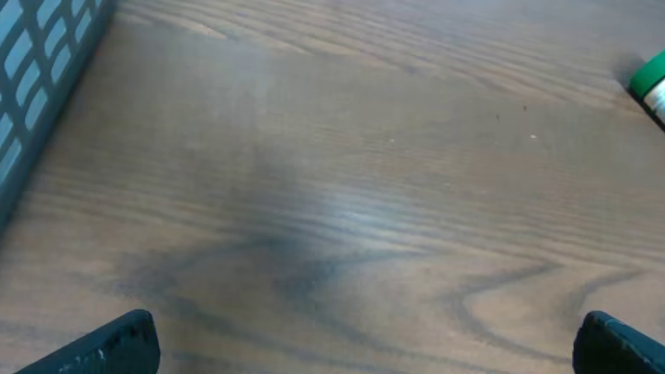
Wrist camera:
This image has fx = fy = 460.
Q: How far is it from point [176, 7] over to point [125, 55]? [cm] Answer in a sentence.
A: The direct distance between point [176, 7] and point [125, 55] works out to 6.9 centimeters.
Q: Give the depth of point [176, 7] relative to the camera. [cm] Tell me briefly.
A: Point [176, 7] sits 40.2 centimeters from the camera.
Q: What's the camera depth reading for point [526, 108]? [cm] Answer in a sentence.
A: The distance from the camera to point [526, 108] comes out to 43.7 centimeters.
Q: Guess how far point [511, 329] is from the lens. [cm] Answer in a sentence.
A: Seen from the camera, point [511, 329] lies at a depth of 32.2 centimeters.
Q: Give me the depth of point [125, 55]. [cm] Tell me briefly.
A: Point [125, 55] is at a depth of 36.5 centimeters.
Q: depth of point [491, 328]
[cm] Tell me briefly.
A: The camera is separated from point [491, 328] by 31.9 centimeters.
